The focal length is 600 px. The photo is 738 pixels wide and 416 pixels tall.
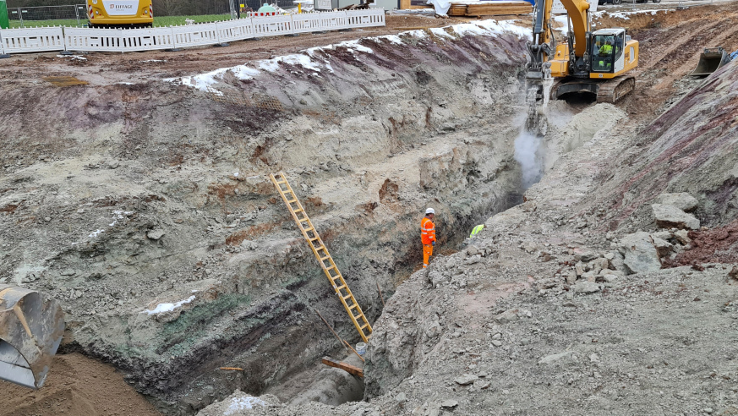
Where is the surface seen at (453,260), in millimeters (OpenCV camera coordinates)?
(1379, 860, 9698)

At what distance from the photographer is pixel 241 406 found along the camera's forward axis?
762 cm

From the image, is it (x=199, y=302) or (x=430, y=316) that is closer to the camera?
(x=430, y=316)

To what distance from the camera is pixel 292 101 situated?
48.7 feet

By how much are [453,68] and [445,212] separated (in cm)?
700

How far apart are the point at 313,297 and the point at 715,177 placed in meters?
7.41

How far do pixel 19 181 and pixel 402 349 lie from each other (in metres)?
8.08

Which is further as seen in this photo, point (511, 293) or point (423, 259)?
point (423, 259)

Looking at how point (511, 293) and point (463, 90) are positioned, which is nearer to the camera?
point (511, 293)

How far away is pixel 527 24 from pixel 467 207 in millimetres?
14394

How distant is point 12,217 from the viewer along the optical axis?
1064 centimetres

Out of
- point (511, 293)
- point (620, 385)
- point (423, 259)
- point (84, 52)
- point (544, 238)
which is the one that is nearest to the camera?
point (620, 385)

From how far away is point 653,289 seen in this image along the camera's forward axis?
22.8 ft

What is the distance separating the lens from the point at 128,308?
9.92 m

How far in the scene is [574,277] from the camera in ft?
25.6

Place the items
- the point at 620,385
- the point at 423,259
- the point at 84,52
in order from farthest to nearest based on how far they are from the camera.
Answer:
the point at 84,52, the point at 423,259, the point at 620,385

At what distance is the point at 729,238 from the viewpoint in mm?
7510

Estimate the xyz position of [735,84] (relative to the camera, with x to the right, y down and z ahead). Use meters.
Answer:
(7.99, -2.69, 12.84)

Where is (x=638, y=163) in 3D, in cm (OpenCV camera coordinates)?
(529, -87, 1158)

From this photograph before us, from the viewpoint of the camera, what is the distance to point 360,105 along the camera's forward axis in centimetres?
1600

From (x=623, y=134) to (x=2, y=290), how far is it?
14.8 m

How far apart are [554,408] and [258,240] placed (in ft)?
25.3

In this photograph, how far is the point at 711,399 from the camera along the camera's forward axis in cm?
479
